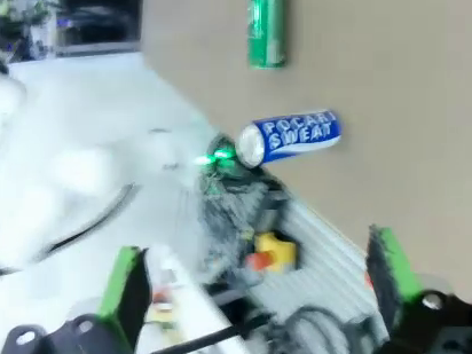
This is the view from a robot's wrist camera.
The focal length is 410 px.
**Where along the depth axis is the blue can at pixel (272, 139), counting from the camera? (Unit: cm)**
47.3 cm.

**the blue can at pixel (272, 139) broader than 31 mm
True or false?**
True.

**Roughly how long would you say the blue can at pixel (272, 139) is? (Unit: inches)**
5.6 in.

